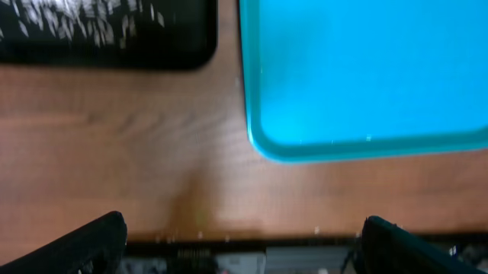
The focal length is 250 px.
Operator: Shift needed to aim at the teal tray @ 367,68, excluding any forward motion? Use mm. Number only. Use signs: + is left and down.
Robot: -117, -28
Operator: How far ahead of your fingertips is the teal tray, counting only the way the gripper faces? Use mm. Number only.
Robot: 169
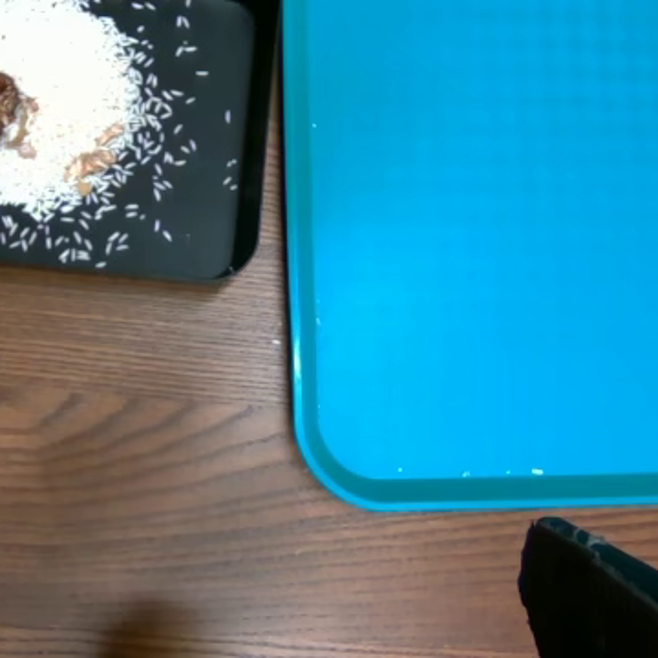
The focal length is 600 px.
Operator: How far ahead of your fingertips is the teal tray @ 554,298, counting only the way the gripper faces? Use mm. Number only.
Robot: 243
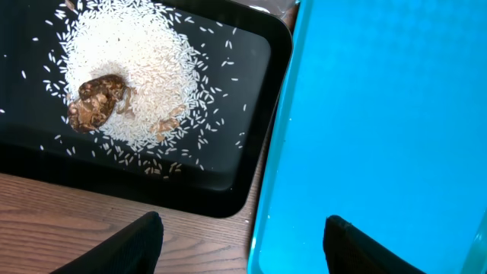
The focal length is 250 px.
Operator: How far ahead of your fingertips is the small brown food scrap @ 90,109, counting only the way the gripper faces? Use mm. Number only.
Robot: 132
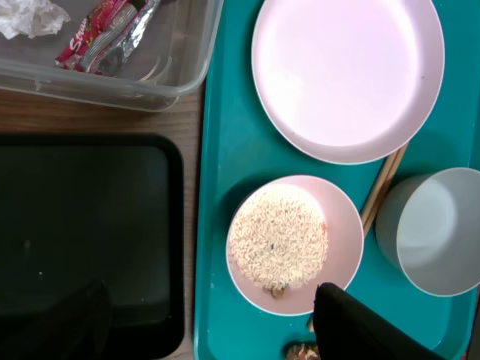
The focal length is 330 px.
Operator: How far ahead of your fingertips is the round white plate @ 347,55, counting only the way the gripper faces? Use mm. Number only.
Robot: 258
